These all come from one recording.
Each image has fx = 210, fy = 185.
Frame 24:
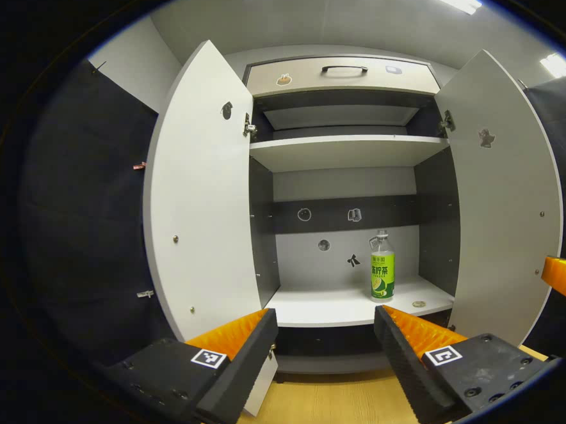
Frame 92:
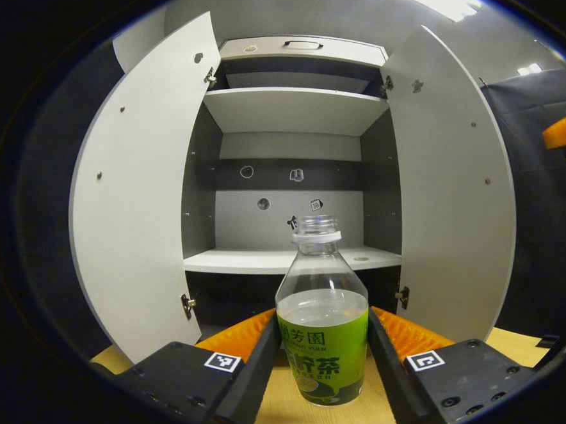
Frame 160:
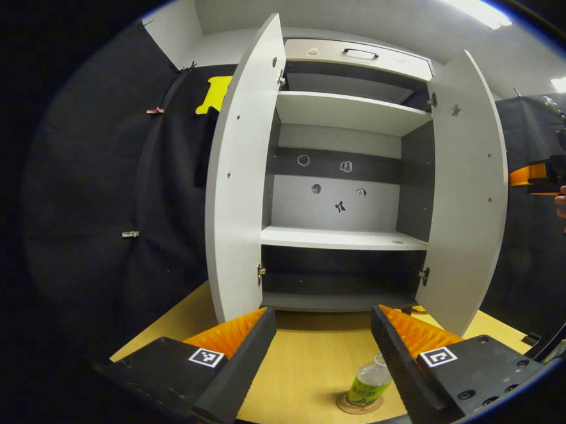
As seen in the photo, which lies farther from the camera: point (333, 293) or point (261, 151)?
point (333, 293)
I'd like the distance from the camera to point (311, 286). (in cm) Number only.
62.0
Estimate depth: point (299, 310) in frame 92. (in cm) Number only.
10.5
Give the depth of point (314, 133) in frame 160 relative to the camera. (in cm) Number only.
73.7
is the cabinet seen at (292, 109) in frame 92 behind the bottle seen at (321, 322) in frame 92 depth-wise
yep
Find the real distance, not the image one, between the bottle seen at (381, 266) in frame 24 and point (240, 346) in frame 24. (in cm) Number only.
44.0
